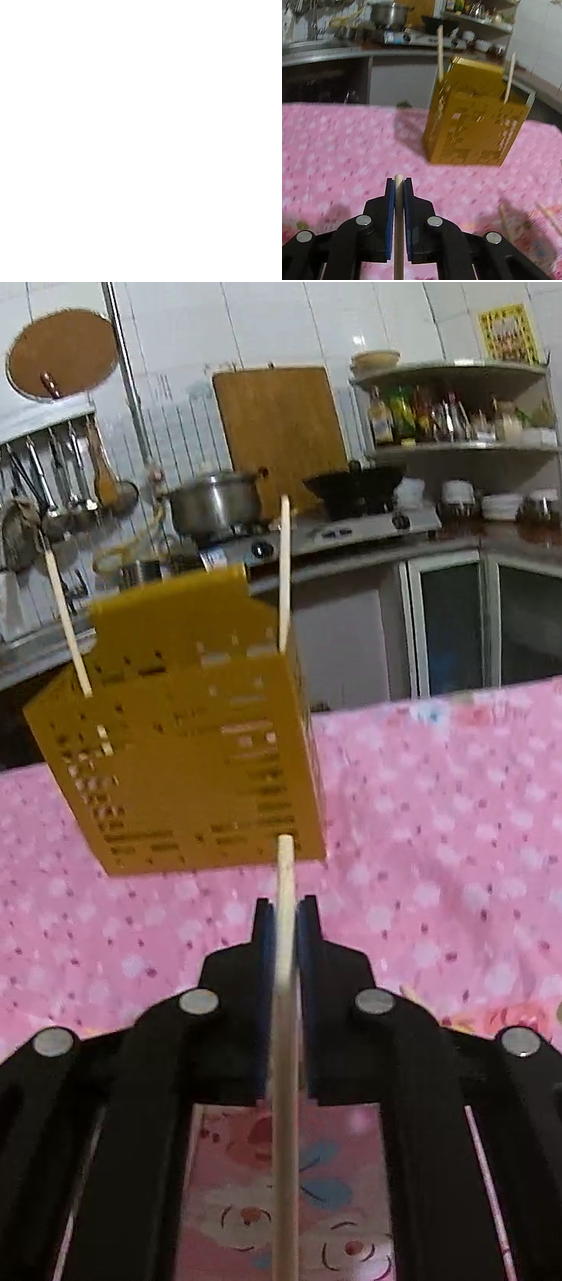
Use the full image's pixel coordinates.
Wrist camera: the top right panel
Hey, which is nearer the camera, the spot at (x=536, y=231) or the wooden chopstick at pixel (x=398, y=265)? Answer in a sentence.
The wooden chopstick at pixel (x=398, y=265) is nearer.

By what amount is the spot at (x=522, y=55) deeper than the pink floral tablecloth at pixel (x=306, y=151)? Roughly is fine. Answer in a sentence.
My estimate is 1298 mm.

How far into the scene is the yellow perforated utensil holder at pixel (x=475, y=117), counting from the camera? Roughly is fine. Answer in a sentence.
The yellow perforated utensil holder at pixel (x=475, y=117) sits about 274 mm away.

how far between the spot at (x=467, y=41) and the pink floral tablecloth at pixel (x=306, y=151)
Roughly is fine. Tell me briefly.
Somewhere around 1926 mm.

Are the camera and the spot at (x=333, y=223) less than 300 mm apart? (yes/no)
Yes.

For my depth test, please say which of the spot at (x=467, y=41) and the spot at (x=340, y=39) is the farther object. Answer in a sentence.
The spot at (x=467, y=41) is further.

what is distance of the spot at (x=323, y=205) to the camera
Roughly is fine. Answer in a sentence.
That's 211 mm.

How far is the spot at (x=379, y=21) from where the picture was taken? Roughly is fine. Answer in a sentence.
The spot at (x=379, y=21) sits about 1017 mm away.

